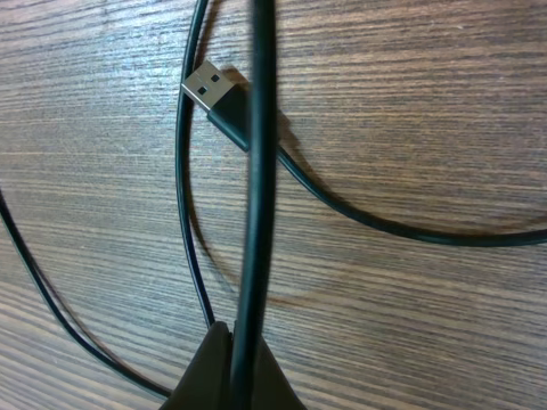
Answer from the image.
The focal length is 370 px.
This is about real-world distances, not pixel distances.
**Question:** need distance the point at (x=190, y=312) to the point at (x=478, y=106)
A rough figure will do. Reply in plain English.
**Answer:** approx 12 centimetres

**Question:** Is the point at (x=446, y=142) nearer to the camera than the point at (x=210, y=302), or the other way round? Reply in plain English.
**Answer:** The nearer one is the point at (x=446, y=142).

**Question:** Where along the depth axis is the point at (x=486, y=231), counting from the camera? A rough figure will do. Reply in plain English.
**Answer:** Estimated at 11 centimetres.

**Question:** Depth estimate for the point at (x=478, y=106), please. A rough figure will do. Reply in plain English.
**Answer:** Looks like 10 centimetres.

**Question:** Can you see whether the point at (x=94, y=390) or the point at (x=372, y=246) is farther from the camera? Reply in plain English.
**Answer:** The farther one is the point at (x=94, y=390).

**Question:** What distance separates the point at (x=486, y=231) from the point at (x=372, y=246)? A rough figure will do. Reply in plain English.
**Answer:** Straight line: 3 centimetres.

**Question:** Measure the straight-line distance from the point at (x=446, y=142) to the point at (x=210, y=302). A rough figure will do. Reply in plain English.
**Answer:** Somewhere around 10 centimetres.

